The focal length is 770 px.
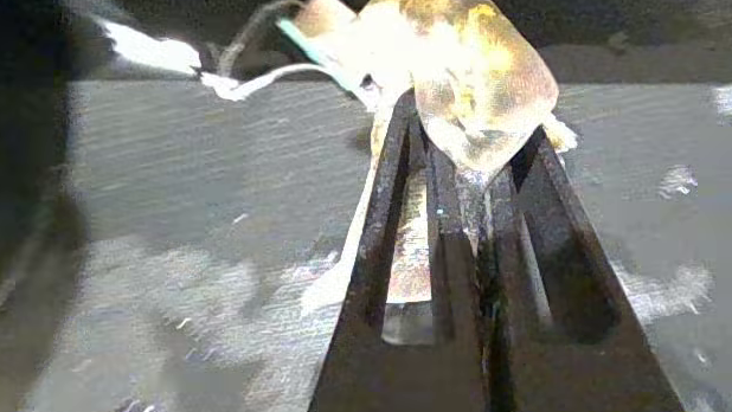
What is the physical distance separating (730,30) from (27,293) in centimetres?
16.3

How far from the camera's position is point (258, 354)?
0.563ft

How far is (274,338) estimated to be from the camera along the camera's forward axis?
0.561 feet

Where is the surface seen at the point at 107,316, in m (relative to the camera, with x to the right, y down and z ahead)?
(-0.057, 0.024, 0.174)

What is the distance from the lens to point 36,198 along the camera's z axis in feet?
0.560

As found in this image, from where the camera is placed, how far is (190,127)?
0.556 ft

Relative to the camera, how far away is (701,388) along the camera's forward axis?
0.162 meters

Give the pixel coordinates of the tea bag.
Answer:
(470, 64)

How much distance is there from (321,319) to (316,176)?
0.031 metres

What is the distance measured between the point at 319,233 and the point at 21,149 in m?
0.065

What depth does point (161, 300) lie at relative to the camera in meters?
0.173

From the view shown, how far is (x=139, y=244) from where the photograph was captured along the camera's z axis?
0.173 m

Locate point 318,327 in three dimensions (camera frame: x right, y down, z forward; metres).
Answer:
(-0.010, 0.026, 0.170)

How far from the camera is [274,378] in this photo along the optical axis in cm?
17.2

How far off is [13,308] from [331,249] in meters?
0.073
